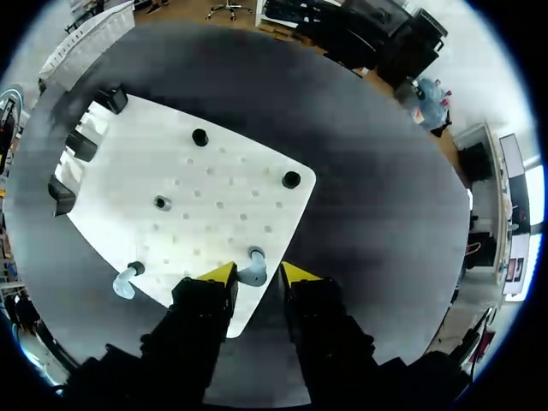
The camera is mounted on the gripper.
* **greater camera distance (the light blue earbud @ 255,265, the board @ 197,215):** The board.
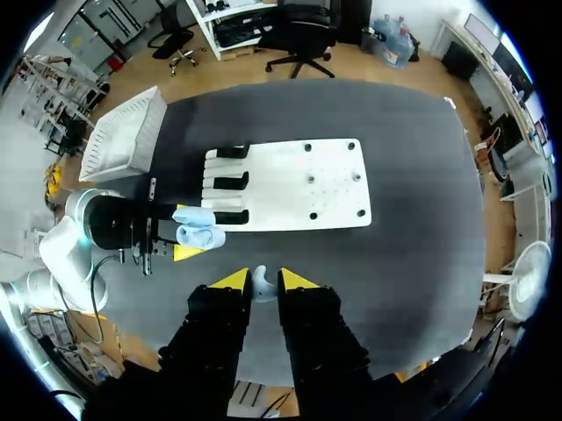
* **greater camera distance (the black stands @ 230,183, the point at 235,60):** The point at 235,60.
